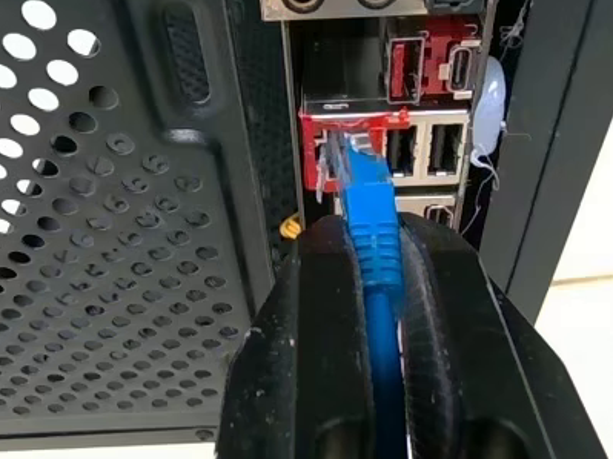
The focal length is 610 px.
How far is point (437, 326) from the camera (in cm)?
6.9
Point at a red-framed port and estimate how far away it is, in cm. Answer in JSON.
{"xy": [311, 152], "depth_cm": 11.9}
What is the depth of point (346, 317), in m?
0.068
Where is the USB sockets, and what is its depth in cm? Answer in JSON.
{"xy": [440, 146], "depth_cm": 12.0}
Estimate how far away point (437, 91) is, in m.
0.111
